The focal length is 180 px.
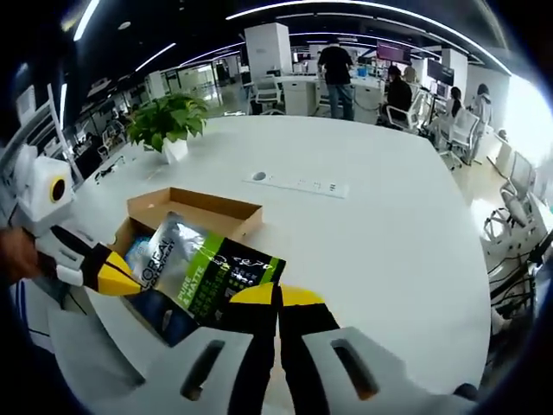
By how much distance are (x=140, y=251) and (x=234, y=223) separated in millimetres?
241

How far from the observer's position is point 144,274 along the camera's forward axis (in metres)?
0.14

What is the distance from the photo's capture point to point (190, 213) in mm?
408

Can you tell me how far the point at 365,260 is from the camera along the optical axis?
11.98 inches

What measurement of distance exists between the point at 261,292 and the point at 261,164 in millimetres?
521

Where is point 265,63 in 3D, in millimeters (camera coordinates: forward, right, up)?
(4130, -320, 4083)

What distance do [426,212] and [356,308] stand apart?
0.32 m

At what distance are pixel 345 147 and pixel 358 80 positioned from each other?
2656 mm

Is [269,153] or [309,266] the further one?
[269,153]

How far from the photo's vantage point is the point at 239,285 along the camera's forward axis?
0.424 feet

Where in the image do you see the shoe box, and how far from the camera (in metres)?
(195, 210), 0.426 metres

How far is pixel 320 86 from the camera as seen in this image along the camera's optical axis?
2.55 metres

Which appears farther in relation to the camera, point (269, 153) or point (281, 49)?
point (281, 49)

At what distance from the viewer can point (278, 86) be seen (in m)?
2.69

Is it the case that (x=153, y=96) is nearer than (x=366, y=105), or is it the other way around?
(x=366, y=105)

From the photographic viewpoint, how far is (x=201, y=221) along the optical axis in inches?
14.65

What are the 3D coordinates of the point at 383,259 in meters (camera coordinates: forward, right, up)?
(0.298, 0.206, -0.108)

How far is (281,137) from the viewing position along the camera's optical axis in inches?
28.55
